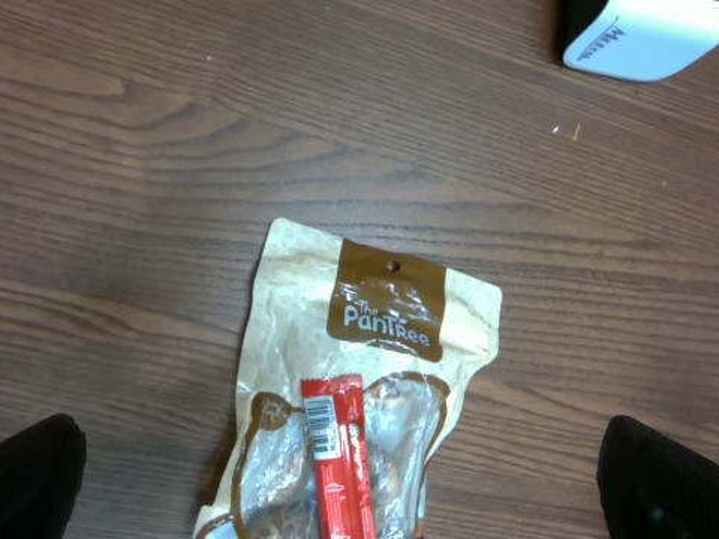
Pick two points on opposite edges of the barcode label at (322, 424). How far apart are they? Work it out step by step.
Physical span ≈ 3.2 cm
Edge pixels: (318, 398), (328, 458)
Apparent span = √((328 - 318)² + (458 - 398)²) = 61 px
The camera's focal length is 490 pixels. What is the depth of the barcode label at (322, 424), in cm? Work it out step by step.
Distance = focal length · physical span / apparent span = 490 · 3.2 / 61 = 25.7 cm
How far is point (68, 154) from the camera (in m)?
0.266
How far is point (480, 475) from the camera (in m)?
0.312
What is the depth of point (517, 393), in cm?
32.0
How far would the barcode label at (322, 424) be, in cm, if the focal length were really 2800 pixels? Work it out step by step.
Distance = focal length · physical span / apparent span = 2800 · 3.2 / 61 = 146.9 cm
